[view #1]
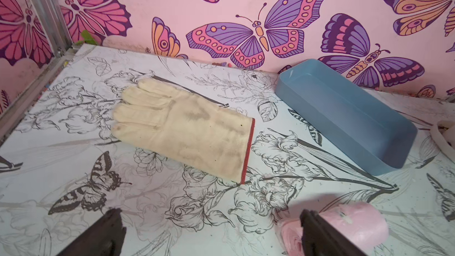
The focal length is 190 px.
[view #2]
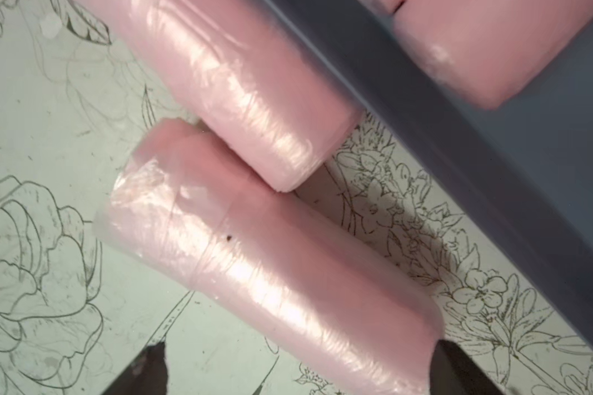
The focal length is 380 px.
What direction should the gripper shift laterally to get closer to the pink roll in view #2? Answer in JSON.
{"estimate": "left"}
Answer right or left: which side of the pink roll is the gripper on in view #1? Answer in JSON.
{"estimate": "left"}
